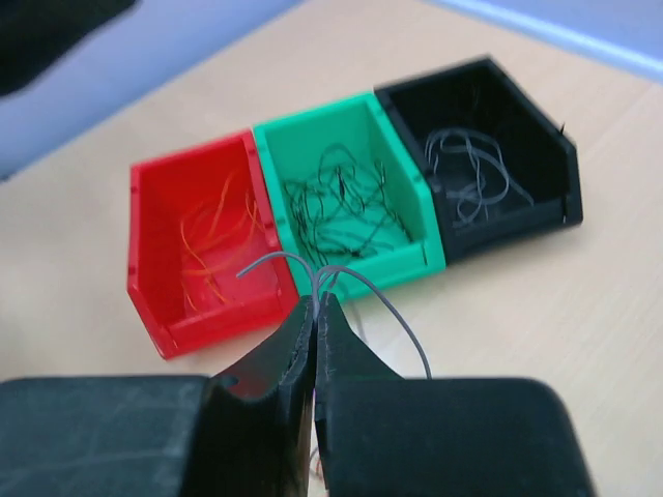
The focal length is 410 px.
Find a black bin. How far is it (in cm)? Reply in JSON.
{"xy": [498, 166], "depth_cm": 40.2}
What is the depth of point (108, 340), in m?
0.377
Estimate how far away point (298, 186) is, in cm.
43.0
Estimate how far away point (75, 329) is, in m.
0.389
